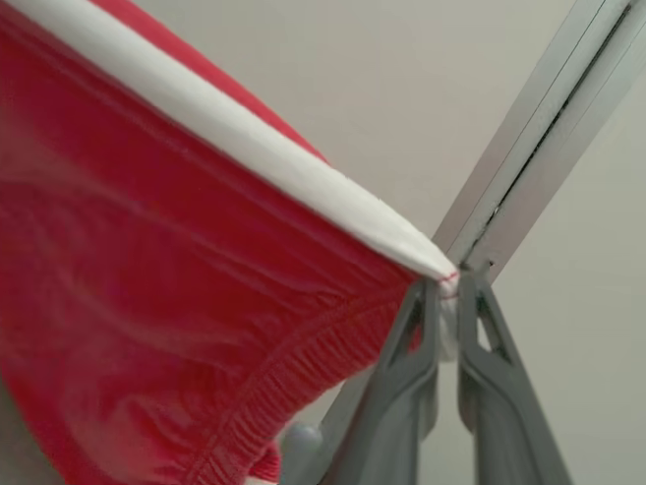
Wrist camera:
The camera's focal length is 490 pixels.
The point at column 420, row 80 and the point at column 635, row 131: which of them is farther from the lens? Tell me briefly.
the point at column 420, row 80
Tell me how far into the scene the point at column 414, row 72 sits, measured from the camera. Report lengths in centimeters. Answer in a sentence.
The point at column 414, row 72 sits about 43.7 centimeters away.
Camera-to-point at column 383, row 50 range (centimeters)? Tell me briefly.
Approximately 44.3 centimeters.
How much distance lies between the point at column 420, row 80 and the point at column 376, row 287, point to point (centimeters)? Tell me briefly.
roughly 35.7 centimeters
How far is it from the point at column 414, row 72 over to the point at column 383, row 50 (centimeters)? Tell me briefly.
Roughly 3.4 centimeters.
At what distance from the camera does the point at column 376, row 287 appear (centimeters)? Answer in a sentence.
The camera is 12.6 centimeters from the point at column 376, row 287.
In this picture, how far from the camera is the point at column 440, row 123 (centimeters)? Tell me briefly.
Roughly 43.7 centimeters from the viewpoint.
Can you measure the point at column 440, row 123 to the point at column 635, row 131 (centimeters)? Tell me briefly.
approx 17.3 centimeters
